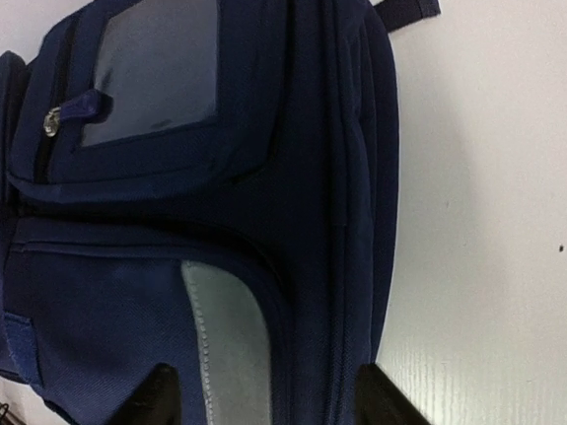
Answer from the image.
Q: Depth reading at point (537,366)? (in cm) Tell me briefly.
A: About 15.0 centimetres from the camera.
Q: Roughly how far is point (148,363) from point (537,366) in the actual scene? (in cm) Tell me briefly.
A: approx 21.0 centimetres
Q: Could you estimate how far point (194,329) is from the camera? (in cm) Tell me briefly.
A: Estimated at 9.8 centimetres.
Q: is point (148,363) closer than 5 centimetres to the camera
(yes/no)
A: no
Q: How much farther off is point (452,178) than point (118,13)? (in cm) Answer in a sentence.
A: The gap is 5.6 centimetres.
Q: Guess how far point (464,416) is from the lens. (in cm) Tell me briefly.
A: Maybe 16.4 centimetres.
